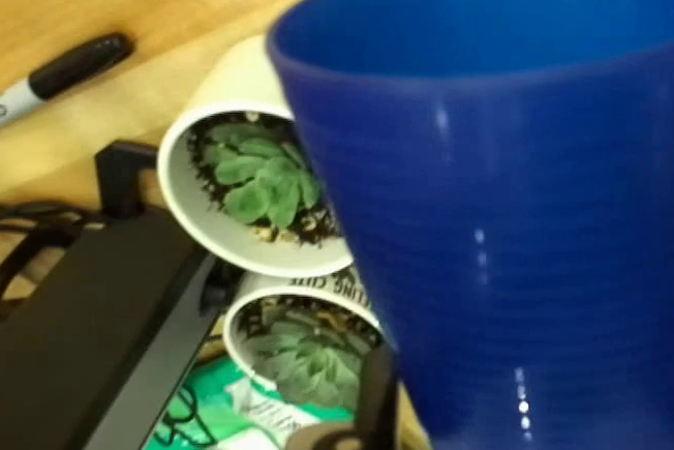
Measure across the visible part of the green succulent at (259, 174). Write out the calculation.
Actual span ~ 4.2 cm
Edge pixels: (228, 123), (289, 225)
Apparent span = sqrt((289 - 228)**2 + (225 - 123)**2) = 119 px
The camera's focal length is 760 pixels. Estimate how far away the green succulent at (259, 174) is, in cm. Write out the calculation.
Distance from the camera = focal length * actual span / apparent span = 760 * 4.2 / 119 = 26.8 cm
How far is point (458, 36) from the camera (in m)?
0.153
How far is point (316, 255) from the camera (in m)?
0.302
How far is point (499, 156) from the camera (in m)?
0.082
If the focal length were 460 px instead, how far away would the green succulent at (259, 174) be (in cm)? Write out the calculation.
Distance from the camera = focal length * actual span / apparent span = 460 * 4.2 / 119 = 16.2 cm
